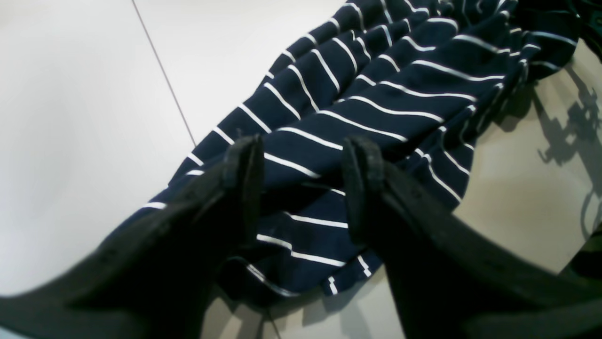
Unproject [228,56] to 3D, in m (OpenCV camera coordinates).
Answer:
(-0.069, -0.103, 0.226)

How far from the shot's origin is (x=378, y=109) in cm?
22.6

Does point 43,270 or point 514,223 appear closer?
point 43,270

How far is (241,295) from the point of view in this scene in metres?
0.17

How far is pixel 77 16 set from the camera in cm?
21.0

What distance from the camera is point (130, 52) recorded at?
21.0cm

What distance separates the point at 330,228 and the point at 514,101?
0.26m

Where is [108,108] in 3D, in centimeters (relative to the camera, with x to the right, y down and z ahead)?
(-15.2, -4.9, 19.5)

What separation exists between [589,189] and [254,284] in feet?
1.15

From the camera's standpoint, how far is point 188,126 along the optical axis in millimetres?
203

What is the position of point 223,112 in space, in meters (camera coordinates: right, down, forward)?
(-0.068, -0.049, 0.211)

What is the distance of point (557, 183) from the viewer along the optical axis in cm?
25.6

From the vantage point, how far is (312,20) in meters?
0.25

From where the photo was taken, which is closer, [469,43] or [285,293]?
[285,293]

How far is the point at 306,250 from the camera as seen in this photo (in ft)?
0.61

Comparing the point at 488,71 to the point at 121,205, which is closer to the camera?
the point at 121,205

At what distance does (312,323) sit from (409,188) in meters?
0.15

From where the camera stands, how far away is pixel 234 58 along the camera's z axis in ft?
0.74

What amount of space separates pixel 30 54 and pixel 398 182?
0.29m

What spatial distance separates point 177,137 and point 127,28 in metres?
0.11

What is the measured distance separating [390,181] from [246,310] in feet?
0.49
